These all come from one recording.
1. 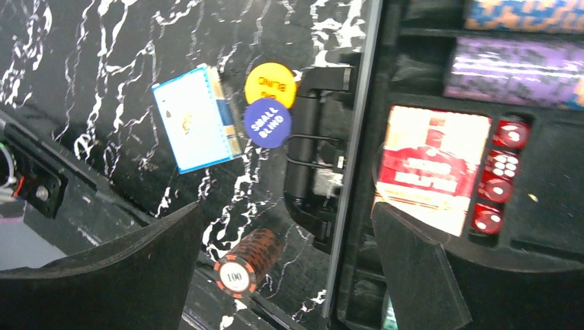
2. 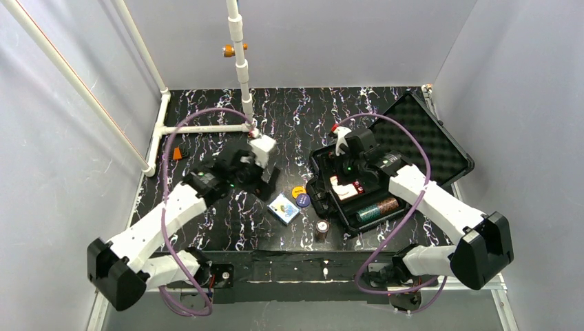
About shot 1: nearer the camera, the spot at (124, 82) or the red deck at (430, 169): red deck at (430, 169)
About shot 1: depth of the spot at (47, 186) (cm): 39.9
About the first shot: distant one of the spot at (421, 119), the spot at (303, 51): spot at (303, 51)
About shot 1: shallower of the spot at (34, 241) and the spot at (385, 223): spot at (385, 223)
